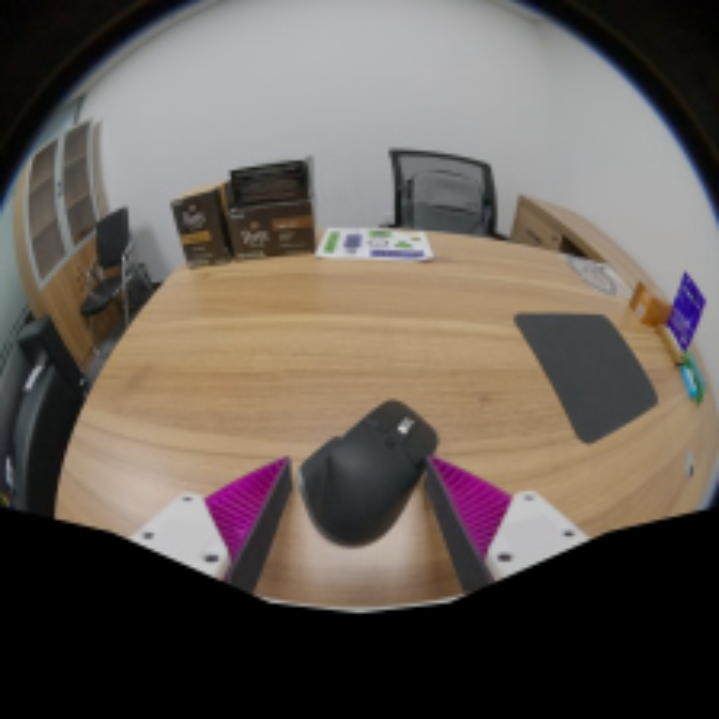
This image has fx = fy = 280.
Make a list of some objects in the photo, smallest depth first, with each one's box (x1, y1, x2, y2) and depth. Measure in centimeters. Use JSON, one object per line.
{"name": "brown coffee box", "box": [170, 186, 231, 266], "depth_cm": 36.9}
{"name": "brown coffee box", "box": [228, 199, 315, 260], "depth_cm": 41.8}
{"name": "white printed paper sheet", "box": [315, 228, 433, 260], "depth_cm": 49.4}
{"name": "black office chair", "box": [388, 151, 507, 241], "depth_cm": 79.9}

